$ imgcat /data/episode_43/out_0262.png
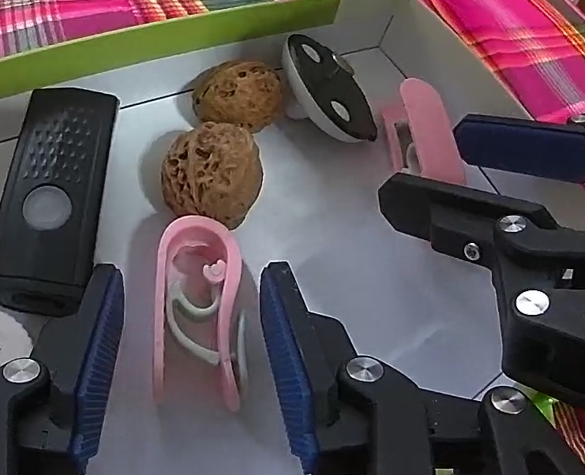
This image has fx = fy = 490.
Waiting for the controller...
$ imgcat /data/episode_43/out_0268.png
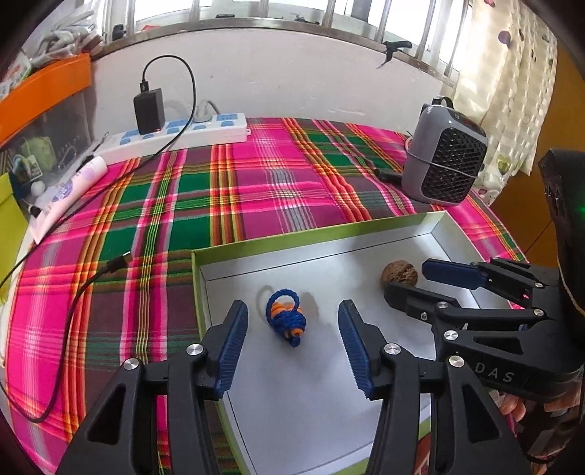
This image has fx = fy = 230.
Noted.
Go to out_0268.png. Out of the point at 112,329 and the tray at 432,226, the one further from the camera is the tray at 432,226.
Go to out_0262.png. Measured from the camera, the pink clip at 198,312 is 11.8 centimetres away.
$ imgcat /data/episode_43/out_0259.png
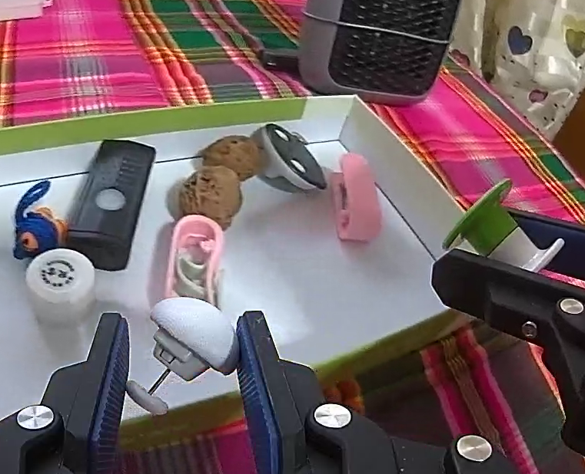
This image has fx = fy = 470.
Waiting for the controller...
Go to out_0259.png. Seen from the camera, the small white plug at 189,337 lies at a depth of 10.8 centimetres.
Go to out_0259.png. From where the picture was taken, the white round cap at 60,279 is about 15.9 centimetres away.
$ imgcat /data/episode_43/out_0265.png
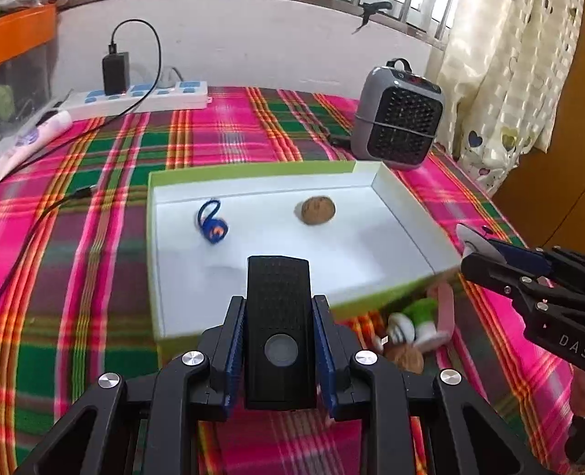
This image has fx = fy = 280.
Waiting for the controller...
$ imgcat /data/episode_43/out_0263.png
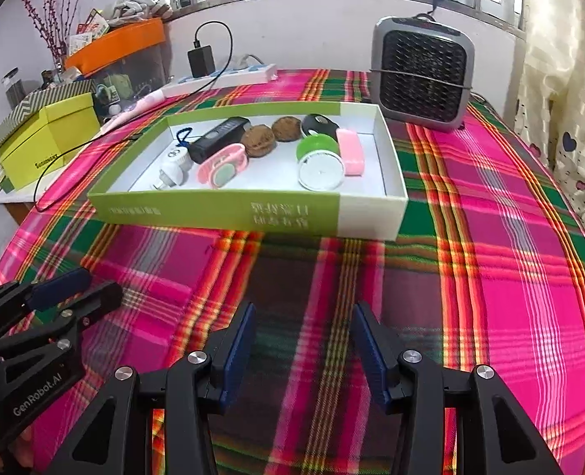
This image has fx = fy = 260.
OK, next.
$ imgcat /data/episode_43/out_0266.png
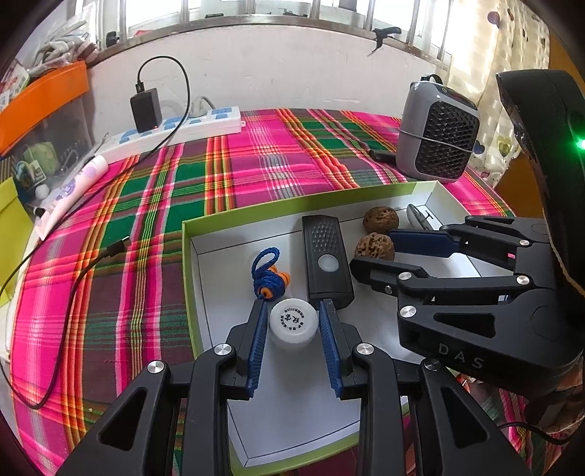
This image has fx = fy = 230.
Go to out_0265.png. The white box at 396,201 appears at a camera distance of 28.5 centimetres.
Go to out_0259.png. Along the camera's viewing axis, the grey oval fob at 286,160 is 23.9 centimetres out.
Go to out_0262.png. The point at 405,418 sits 7.5 centimetres from the camera.
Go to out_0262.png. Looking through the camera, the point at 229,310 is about 11.8 centimetres away.
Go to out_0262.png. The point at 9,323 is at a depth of 9.8 centimetres.
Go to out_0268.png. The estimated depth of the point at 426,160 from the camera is 21.2 centimetres.
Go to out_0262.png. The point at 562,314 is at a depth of 8.1 centimetres.
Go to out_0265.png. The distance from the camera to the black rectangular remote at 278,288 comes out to 11.5 centimetres.
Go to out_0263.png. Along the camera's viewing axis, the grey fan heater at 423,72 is 20.5 centimetres out.
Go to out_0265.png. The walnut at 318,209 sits 23.9 centimetres from the camera.
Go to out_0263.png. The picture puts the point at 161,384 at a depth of 6.4 centimetres.
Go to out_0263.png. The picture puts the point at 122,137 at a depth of 33.3 centimetres.
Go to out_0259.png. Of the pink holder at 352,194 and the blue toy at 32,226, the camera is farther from the pink holder.
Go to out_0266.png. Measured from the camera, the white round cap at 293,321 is 11.3 centimetres away.
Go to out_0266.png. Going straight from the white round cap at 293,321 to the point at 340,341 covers 3.6 centimetres.
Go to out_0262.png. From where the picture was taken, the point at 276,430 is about 12.5 centimetres away.
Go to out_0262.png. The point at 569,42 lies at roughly 28.7 centimetres from the camera.
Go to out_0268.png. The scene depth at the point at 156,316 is 13.1 centimetres.
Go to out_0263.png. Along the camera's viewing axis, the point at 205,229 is 17.3 centimetres out.
